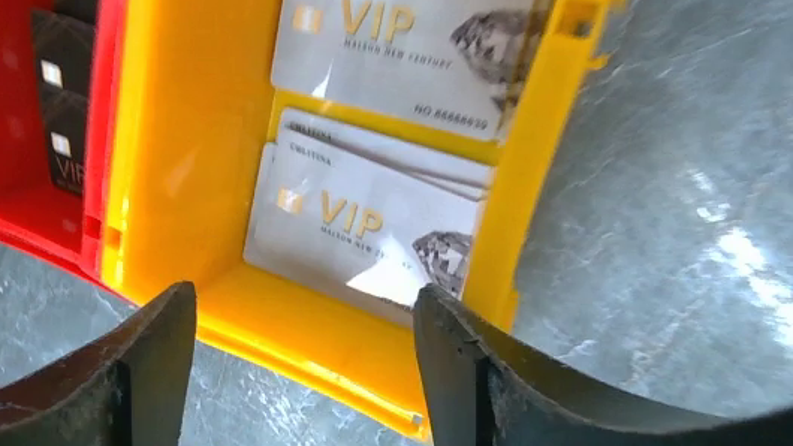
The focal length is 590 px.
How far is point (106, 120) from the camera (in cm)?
17.6
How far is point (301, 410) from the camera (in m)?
0.269
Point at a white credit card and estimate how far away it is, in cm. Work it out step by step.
Location: (412, 35)
Edge pixels: (280, 15), (521, 55)
Size in pixels = √((521 - 280)² + (55 - 15)²) = 244 px
Real size ≈ 8.5 cm
Distance = focal length · real size / size in pixels = 590 · 8.5 / 244 = 20.6 cm
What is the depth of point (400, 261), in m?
0.222
